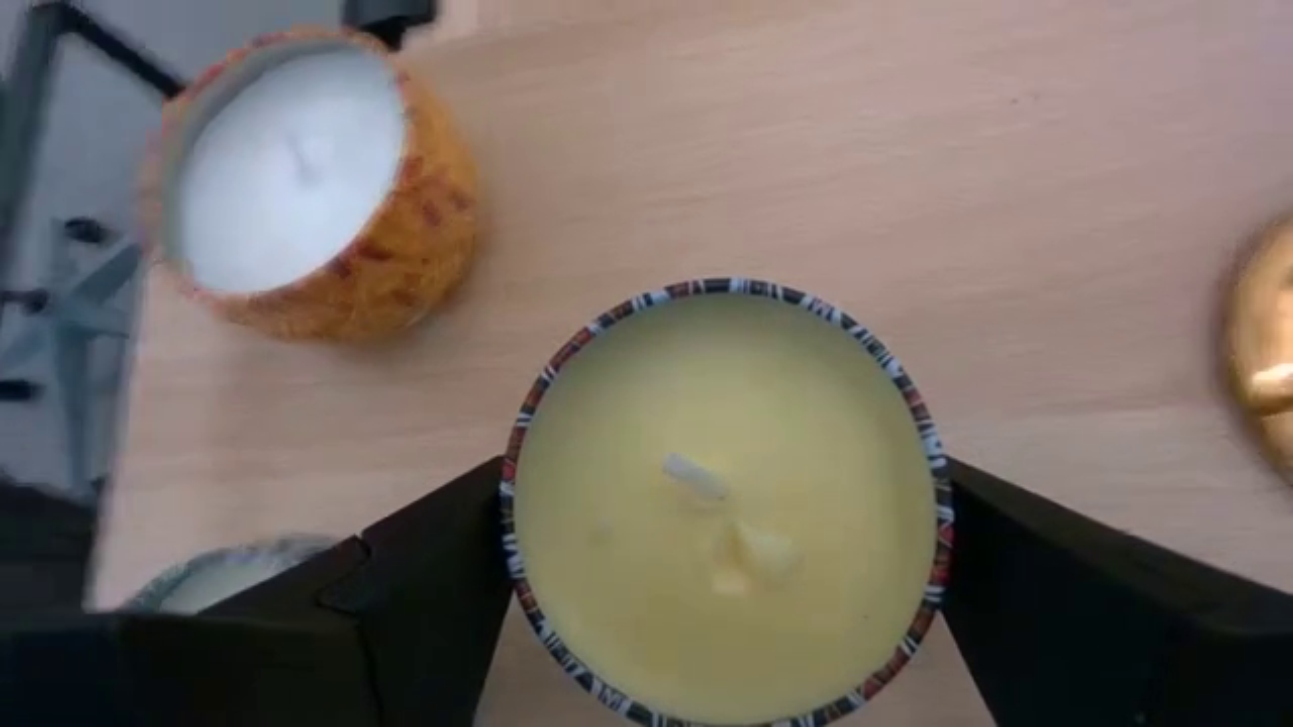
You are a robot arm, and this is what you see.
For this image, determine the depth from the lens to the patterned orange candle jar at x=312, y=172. roughly 0.118 meters
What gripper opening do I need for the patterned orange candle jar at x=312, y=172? roughly 0.055 meters
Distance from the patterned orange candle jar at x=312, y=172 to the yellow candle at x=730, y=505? roughly 0.095 meters
